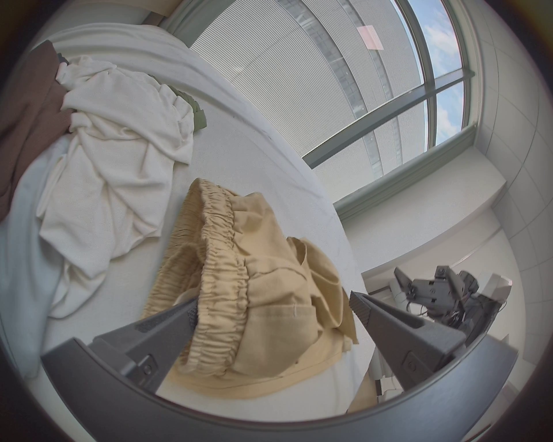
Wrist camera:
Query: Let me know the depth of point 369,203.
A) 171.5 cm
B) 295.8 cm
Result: A) 171.5 cm
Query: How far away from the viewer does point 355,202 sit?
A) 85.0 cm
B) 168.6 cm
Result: B) 168.6 cm
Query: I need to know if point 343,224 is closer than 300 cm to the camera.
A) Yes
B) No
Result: A) Yes
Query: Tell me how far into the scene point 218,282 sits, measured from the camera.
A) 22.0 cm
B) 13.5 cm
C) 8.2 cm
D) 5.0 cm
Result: C) 8.2 cm
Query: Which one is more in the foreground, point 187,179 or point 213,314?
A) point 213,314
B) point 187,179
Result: A) point 213,314
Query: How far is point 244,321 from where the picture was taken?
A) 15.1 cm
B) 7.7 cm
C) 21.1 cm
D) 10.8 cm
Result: B) 7.7 cm
